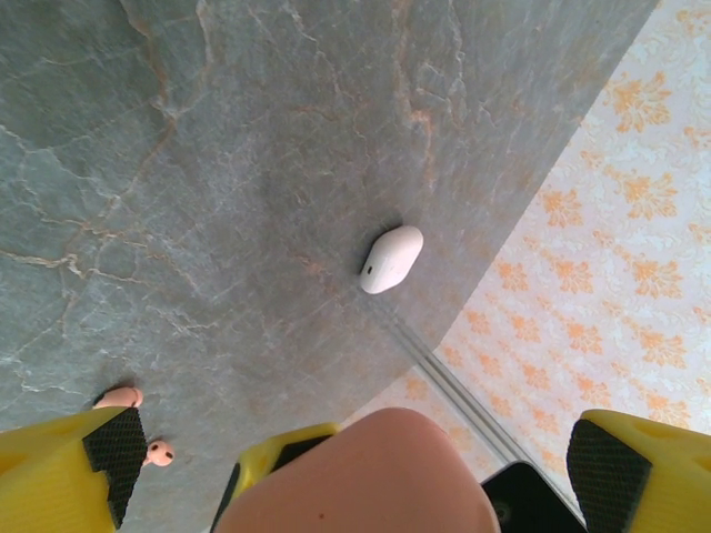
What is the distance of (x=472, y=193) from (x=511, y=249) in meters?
0.256

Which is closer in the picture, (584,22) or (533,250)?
(584,22)

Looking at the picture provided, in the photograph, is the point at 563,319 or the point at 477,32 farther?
the point at 563,319

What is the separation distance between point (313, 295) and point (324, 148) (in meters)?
0.136

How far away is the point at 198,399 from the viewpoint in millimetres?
313

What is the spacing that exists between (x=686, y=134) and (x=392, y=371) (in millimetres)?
514

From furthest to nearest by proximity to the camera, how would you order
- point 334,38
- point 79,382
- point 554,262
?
point 554,262
point 79,382
point 334,38

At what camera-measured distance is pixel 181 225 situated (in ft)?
0.599

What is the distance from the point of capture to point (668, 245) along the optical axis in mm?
443

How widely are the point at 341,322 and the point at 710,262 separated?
363mm

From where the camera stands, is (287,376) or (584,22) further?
(287,376)

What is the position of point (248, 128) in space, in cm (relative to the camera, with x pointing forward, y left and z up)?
(16.9, 3.9, 5.4)

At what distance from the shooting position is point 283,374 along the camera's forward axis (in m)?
0.397

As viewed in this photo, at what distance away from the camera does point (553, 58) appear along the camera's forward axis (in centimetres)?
30.0

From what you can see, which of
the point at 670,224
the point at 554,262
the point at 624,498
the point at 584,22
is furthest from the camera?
the point at 554,262

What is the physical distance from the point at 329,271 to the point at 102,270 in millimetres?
160

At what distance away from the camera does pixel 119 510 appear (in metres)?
0.085

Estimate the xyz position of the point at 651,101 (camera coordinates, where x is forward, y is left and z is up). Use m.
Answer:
(0.393, -0.274, 0.151)

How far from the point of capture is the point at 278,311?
0.298 metres

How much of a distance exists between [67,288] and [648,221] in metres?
0.506

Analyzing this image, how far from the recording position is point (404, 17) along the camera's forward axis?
181 millimetres

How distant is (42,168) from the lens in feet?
0.422

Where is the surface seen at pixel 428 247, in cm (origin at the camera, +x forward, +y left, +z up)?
(41.0, -7.3, 1.9)
